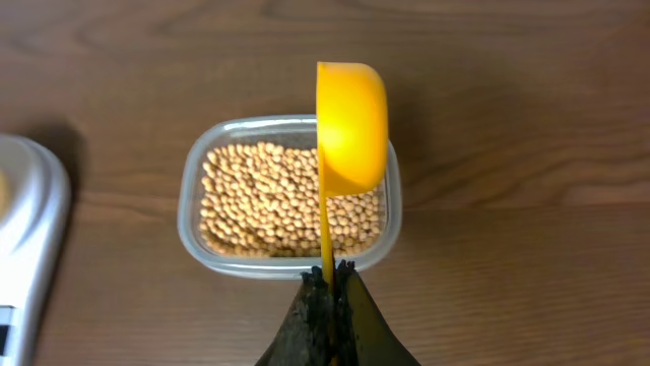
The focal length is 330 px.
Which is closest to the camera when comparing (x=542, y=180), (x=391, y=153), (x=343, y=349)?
(x=343, y=349)

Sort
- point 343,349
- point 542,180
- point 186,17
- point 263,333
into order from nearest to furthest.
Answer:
point 343,349
point 263,333
point 542,180
point 186,17

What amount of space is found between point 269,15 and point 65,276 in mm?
349

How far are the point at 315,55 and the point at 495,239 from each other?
0.262 meters

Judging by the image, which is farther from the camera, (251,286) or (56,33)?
(56,33)

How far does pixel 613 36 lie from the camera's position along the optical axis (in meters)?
0.350

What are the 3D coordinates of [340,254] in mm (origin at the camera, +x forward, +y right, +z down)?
(247, 14, 55)

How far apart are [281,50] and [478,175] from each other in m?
0.250

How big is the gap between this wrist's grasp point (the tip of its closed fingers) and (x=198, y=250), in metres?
0.159

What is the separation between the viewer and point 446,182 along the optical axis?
30.6 centimetres

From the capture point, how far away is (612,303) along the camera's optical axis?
0.260 meters

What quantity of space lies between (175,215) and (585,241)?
368 mm

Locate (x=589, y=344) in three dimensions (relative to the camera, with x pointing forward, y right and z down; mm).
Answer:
(251, 206, 125)

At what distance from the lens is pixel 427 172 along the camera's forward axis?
0.311 meters

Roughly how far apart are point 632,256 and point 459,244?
0.455ft

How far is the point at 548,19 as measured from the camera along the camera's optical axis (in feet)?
1.196

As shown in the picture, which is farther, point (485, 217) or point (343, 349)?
point (485, 217)

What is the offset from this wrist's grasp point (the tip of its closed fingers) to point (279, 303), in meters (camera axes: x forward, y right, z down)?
(0.185, -0.036, 0.069)

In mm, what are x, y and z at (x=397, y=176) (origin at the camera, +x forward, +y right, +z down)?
(235, 54, -3)

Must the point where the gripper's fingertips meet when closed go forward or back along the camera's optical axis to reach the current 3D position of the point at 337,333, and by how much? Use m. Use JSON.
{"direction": "back", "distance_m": 0.027}

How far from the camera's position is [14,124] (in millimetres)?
370

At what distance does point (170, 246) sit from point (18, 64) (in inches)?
12.74

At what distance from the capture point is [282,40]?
38.1cm

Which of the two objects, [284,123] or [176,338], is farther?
[176,338]

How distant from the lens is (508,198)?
296 millimetres

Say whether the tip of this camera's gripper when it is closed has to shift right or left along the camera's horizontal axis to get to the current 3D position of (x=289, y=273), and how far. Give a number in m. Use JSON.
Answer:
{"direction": "left", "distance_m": 0.021}

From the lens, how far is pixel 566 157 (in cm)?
30.6
